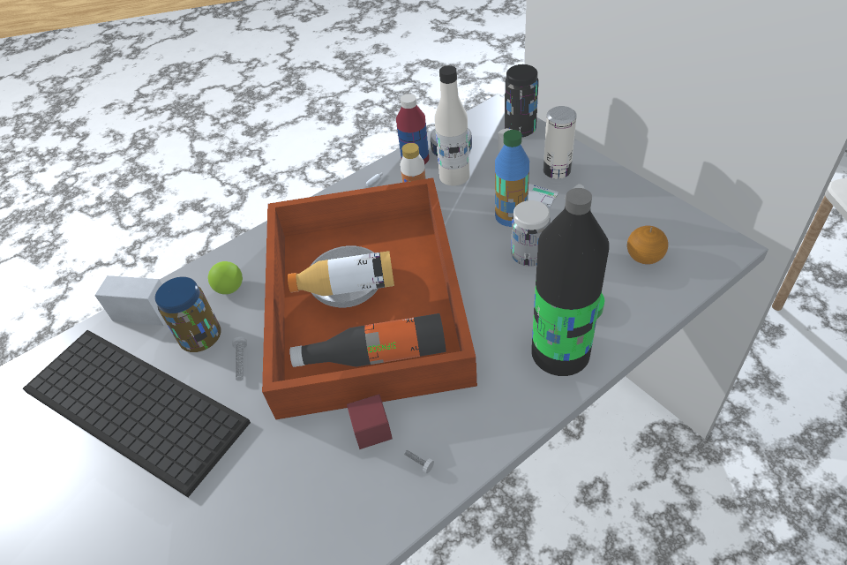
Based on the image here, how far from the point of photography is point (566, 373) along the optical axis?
972mm

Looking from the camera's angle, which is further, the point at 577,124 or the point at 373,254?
the point at 577,124

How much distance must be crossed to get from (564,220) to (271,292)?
19.01 inches

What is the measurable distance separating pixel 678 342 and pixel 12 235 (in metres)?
2.346

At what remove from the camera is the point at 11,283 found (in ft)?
7.541

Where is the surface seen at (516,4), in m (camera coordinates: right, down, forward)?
(0.470, -1.401, 3.340)

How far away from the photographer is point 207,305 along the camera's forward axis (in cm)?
103.4

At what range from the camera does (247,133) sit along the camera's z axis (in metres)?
2.784

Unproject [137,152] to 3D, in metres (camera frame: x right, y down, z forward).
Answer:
(-1.196, -0.544, 2.762)

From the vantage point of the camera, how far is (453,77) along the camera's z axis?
1.131 metres

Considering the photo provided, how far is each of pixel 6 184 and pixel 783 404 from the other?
2.900m

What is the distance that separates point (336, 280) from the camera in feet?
3.361

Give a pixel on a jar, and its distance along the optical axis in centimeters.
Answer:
(528, 230), 106.5 centimeters

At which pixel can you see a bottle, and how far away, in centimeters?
[377,343], 97.5 centimeters

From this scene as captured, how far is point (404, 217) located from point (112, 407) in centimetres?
58.2

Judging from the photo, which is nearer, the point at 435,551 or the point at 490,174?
the point at 490,174

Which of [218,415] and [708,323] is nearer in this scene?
[218,415]

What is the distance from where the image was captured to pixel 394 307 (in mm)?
1089

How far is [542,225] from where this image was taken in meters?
1.058
